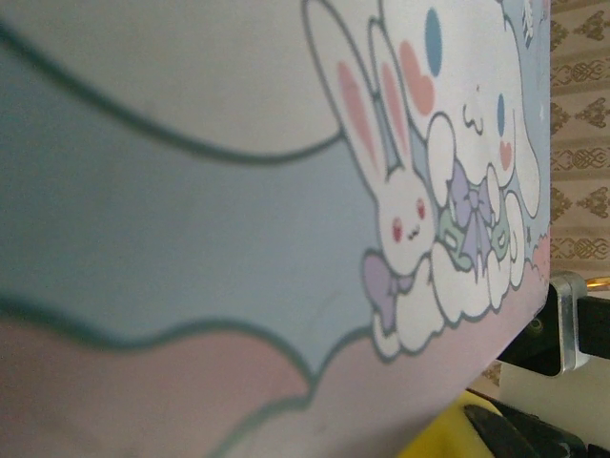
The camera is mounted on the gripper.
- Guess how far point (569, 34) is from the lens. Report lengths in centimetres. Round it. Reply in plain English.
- The estimated depth of point (569, 34) from the camera is 60 cm.
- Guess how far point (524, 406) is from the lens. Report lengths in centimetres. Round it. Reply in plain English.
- The estimated depth of point (524, 406) from the camera is 17 cm.
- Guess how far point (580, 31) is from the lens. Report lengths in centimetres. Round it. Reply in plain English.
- The estimated depth of point (580, 31) from the camera is 59 cm.
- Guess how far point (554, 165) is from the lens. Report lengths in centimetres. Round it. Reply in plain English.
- The estimated depth of point (554, 165) from the camera is 60 cm.
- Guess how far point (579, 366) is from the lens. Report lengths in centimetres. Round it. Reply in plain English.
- The estimated depth of point (579, 366) from the camera is 15 cm.
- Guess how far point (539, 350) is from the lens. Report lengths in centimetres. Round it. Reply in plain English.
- The estimated depth of point (539, 350) from the camera is 16 cm.
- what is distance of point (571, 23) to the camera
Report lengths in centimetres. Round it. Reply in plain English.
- The z-distance from the camera to point (571, 23) is 60 cm.
